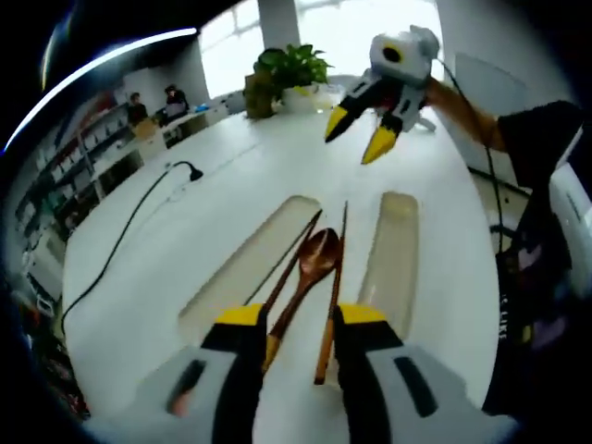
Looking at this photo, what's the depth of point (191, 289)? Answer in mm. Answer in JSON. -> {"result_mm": 193}
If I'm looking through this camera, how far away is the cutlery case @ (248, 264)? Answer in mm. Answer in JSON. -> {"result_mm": 214}
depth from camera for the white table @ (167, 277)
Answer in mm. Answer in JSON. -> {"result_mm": 206}
